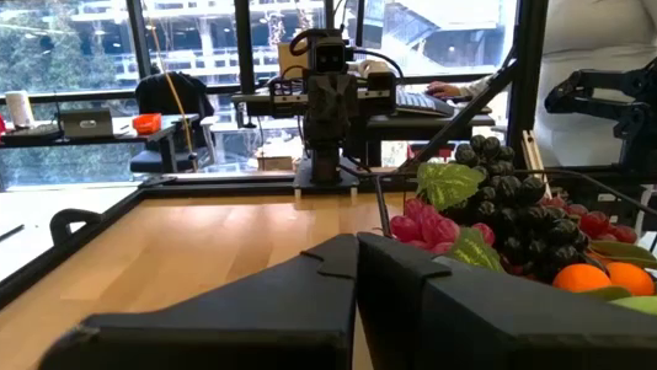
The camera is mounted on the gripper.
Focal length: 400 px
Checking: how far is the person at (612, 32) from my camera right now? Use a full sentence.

The distance between the camera and the person at (612, 32) comes out to 0.96 m.

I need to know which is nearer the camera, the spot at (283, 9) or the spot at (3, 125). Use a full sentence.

Of the two, the spot at (283, 9) and the spot at (3, 125), the one nearest the camera is the spot at (3, 125).

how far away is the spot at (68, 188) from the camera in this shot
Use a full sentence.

Looking through the camera, the spot at (68, 188) is about 2.70 m away.

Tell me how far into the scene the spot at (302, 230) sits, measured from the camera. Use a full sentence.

The z-distance from the camera to the spot at (302, 230) is 0.61 m.

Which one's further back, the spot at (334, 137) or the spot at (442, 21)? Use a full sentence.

Comparing the spot at (334, 137) with the spot at (442, 21), the object at greater depth is the spot at (442, 21).

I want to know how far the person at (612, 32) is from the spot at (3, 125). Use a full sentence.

A string stretched from the person at (612, 32) to the spot at (3, 125) would measure 2.21 m.

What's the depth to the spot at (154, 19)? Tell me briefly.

The depth of the spot at (154, 19) is 2.59 m.

